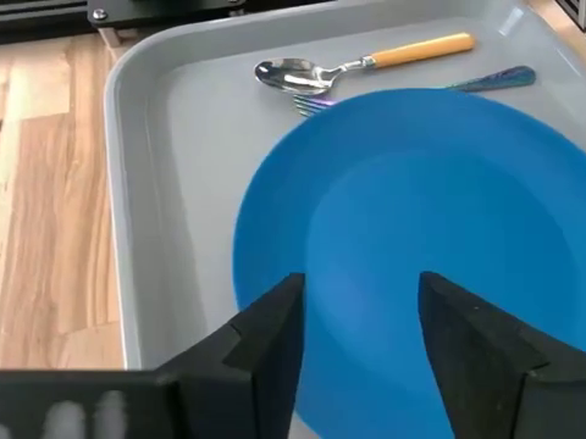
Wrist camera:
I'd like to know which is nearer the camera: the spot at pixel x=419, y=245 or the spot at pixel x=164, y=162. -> the spot at pixel x=419, y=245
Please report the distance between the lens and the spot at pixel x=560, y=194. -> 9.8 inches
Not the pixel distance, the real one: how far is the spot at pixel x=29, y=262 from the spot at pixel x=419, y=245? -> 9.5 inches
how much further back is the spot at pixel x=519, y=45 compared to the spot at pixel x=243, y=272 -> 3.7 inches
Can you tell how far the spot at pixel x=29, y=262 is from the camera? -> 10.1 inches
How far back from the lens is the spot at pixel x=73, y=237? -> 10.4 inches
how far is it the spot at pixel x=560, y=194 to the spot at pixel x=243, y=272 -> 8.4 inches
